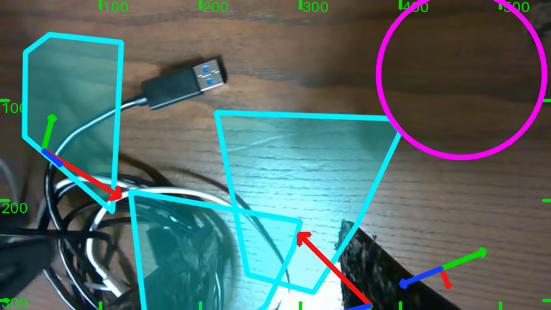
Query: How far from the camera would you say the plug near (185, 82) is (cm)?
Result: 13.9
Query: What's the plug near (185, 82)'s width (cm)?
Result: 1.5
